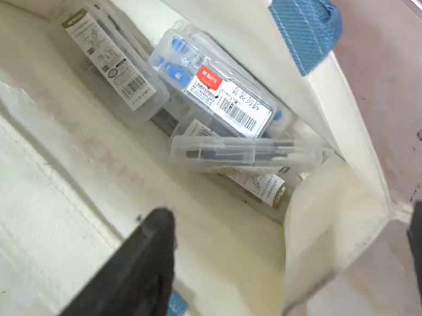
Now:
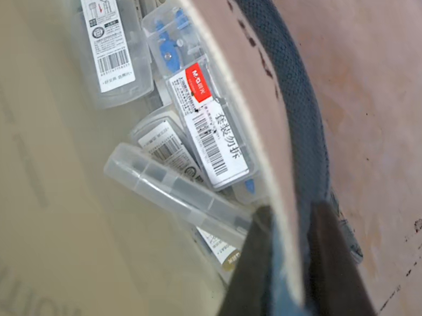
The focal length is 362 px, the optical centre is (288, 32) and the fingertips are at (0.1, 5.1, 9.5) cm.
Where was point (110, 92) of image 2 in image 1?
[140, 109]
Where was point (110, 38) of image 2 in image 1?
[124, 73]
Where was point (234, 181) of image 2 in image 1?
[265, 125]
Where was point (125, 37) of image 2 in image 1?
[136, 67]
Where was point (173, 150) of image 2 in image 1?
[208, 128]
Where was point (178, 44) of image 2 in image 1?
[183, 63]
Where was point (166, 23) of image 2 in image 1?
[166, 55]
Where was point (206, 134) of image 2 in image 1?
[230, 108]
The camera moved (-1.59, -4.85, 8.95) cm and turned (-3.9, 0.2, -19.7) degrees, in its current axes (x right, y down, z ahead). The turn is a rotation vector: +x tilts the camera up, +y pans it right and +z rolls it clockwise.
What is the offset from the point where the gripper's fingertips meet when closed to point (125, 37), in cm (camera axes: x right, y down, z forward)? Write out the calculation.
In image 1: (136, 67)
Lens distortion: small
Without the rotation = (136, 67) rotated by (3.9, -0.2, 19.7) degrees = (136, -11)
Shift in y = -11 − 37 = -48 px
Pixels from centre = -11 − 32 = -43 px
Depth = (focal length × move down − pixels from centre × move ahead) / shift = (362 × (-4.85) − (-43) × 8.95) / (-48) = (-1755.7 − (-384.85)) / (-48) = -1370.85 / (-48) = 28.6 cm
Right of the camera = (x − centre x) × depth / focal length = (125 − 288) × 28.6 / 362 = -12.9 cm
Down from the camera = (y − centre y) × depth / focal length = (37 − 32) × 28.6 / 362 = 0.4 cm
From the fingertips = (right, down, depth) − fingertips = (-12.9, 0.4, 28.6) − (0.1, 5.1, 9.5) = (-13.0, -4.7, 19.1) cm
Between the fingers? no
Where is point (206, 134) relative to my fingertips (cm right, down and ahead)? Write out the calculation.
In image 1: (230, 108)
Lens distortion: small
Without the rotation = (230, 108) rotated by (3.9, -0.2, 19.7) degrees = (211, 59)
Shift in y = 59 − 134 = -75 px
Pixels from centre = 59 − 32 = 27 px
Depth = (focal length × move down − pixels from centre × move ahead) / shift = (362 × (-4.85) − 27 × 8.95) / (-75) = (-1755.7 − 241.65) / (-75) = -1997.35 / (-75) = 26.6 cm
Right of the camera ≈ -6.1 cm
Down from the camera ≈ 7.0 cm
From the fingertips = (right, down, depth) − fingertips = (-6.1, 7.0, 26.6) − (0.1, 5.1, 9.5) = (-6.2, 1.9, 17.1) cm
Between the fingers? no
